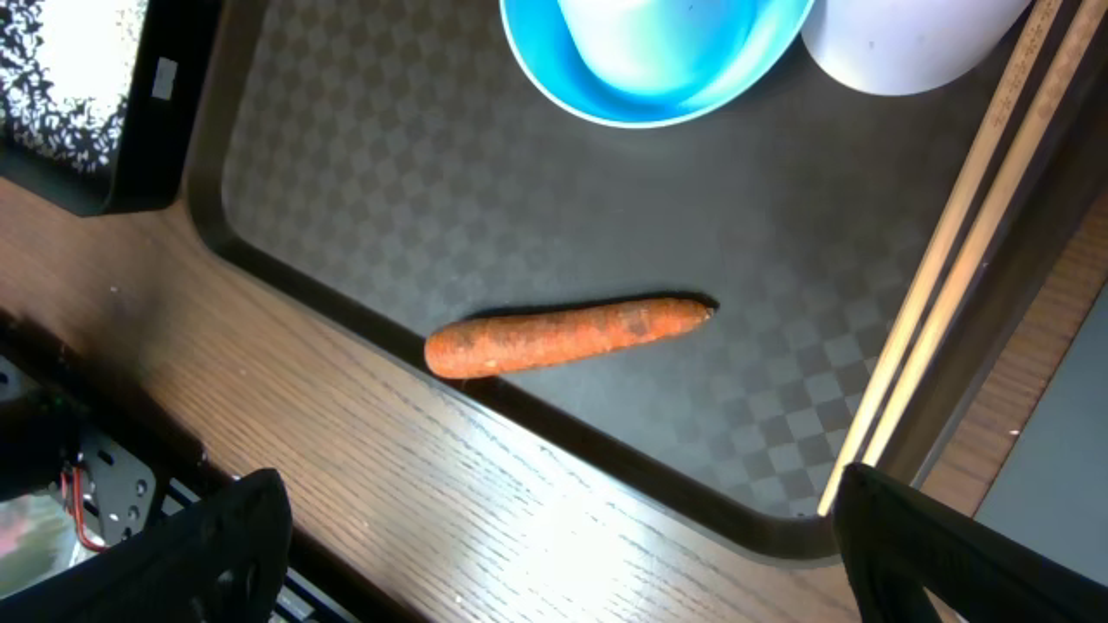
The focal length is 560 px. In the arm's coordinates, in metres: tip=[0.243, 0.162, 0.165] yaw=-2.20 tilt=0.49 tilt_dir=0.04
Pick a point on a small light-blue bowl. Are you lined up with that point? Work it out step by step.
Small light-blue bowl: pixel (541, 40)
Going straight down, the gripper lands at: (670, 368)
Offset right in the picture ≈ -0.048 m
Offset up in the picture ≈ 0.138 m
Picture right, in the arm's axes = (cos(yaw), sin(yaw)) = (cos(-2.20), sin(-2.20)) = (-0.589, -0.808)
Picture up, in the arm's axes = (-sin(yaw), cos(yaw)) = (0.808, -0.589)
Move = offset right * picture right + offset up * picture up = -0.048 * (-0.589, -0.808) + 0.138 * (0.808, -0.589) = (0.140, -0.042) m
Goal = tip + move = (0.243, 0.162) + (0.140, -0.042) = (0.383, 0.120) m
Length of the move = sqrt(0.140^2 + (-0.042)^2) = 0.146 m
Lined up (within 0.02 m)? 0.146 >= 0.02, so no
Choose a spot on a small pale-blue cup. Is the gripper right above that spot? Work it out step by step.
Small pale-blue cup: pixel (601, 89)
Going straight down, the gripper lands at: (670, 368)
Offset right in the picture ≈ -0.026 m
Offset up in the picture ≈ 0.121 m
Picture right, in the arm's axes = (cos(yaw), sin(yaw)) = (cos(-2.20), sin(-2.20)) = (-0.589, -0.808)
Picture up, in the arm's axes = (-sin(yaw), cos(yaw)) = (0.808, -0.589)
Move = offset right * picture right + offset up * picture up = -0.026 * (-0.589, -0.808) + 0.121 * (0.808, -0.589) = (0.113, -0.050) m
Goal = tip + move = (0.243, 0.162) + (0.113, -0.050) = (0.356, 0.112) m
Length of the move = sqrt(0.113^2 + (-0.050)^2) = 0.124 m
Lined up (within 0.02 m)? 0.124 >= 0.02, so no
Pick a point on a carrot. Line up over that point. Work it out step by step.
Carrot: pixel (487, 346)
Going straight down, the gripper lands at: (670, 368)
Offset right in the picture ≈ -0.079 m
Offset up in the picture ≈ 0.010 m
Picture right, in the arm's axes = (cos(yaw), sin(yaw)) = (cos(-2.20), sin(-2.20)) = (-0.589, -0.808)
Picture up, in the arm's axes = (-sin(yaw), cos(yaw)) = (0.808, -0.589)
Move = offset right * picture right + offset up * picture up = -0.079 * (-0.589, -0.808) + 0.010 * (0.808, -0.589) = (0.055, 0.058) m
Goal = tip + move = (0.243, 0.162) + (0.055, 0.058) = (0.298, 0.220) m
Length of the move = sqrt(0.055^2 + 0.058^2) = 0.080 m
Lined up already (within 0.02 m)? 0.080 >= 0.02, so no
